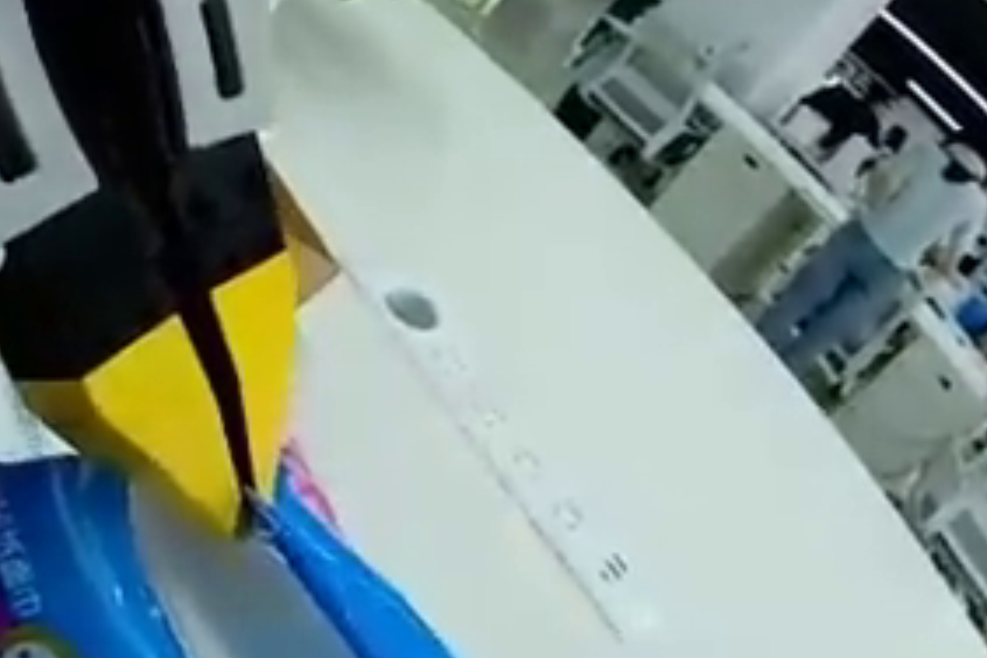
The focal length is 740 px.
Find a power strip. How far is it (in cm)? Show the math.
Location: (428, 337)
Opposite edges: (386, 288), (654, 634)
Span in pixels = sqrt((654 - 386)^2 + (634 - 288)^2) = 438 px
Real span: about 27.7 cm
Depth = focal length * real span / span in pixels = 740 * 27.7 / 438 = 46.8 cm
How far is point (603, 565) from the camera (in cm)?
42.7
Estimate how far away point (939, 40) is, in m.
4.628
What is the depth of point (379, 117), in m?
0.676
